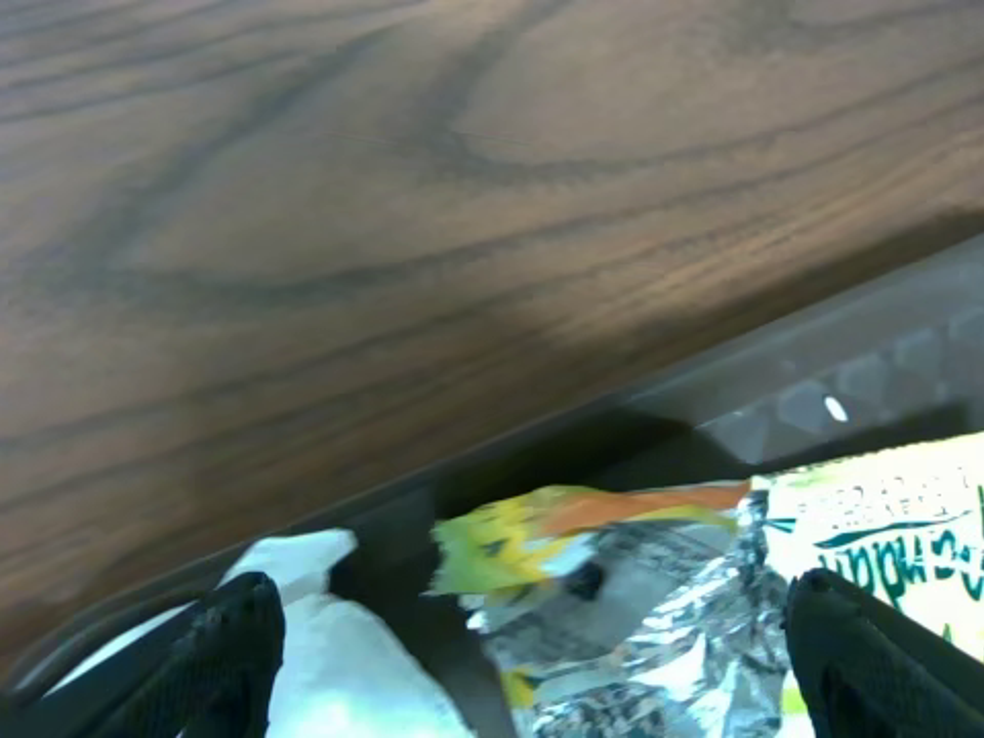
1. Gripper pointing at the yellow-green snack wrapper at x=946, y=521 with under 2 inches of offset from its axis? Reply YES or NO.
NO
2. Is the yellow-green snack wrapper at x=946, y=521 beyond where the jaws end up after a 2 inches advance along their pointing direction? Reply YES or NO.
NO
